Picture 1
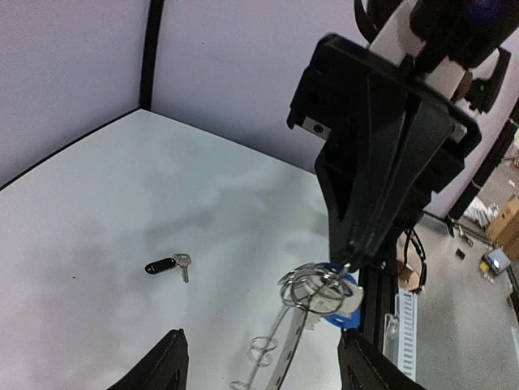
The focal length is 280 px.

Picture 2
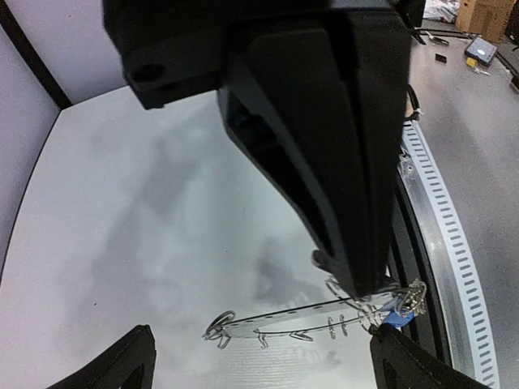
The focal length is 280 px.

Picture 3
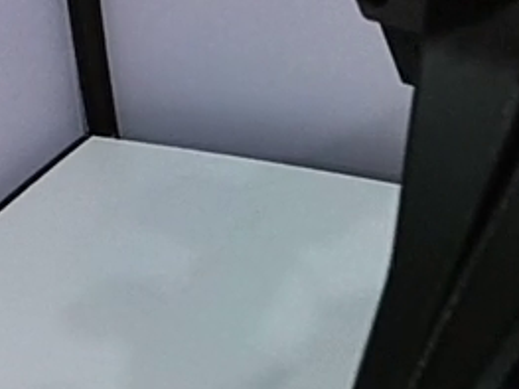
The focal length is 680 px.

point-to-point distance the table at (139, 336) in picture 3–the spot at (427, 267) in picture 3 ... 18.3 in
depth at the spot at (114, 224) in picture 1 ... 17.1 in
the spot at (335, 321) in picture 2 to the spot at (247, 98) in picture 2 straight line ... 11.9 in
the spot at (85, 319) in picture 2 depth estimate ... 13.1 in
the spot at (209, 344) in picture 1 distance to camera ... 12.7 in
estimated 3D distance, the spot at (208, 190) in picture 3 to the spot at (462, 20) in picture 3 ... 24.4 in
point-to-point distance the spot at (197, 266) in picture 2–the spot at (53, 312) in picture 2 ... 10.6 in
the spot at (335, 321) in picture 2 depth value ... 11.6 in
